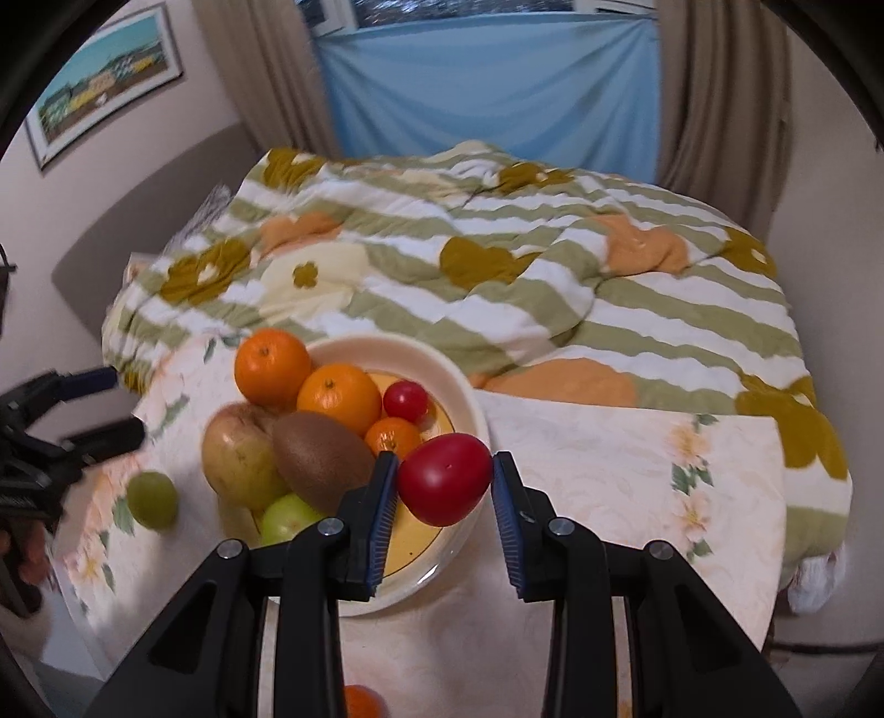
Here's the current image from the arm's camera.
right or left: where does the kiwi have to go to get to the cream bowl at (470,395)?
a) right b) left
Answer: a
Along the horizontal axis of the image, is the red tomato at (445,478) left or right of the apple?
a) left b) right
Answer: b
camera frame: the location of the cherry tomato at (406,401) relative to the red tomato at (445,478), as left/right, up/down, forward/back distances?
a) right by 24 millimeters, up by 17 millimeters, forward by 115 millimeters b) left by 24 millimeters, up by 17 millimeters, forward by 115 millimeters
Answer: b
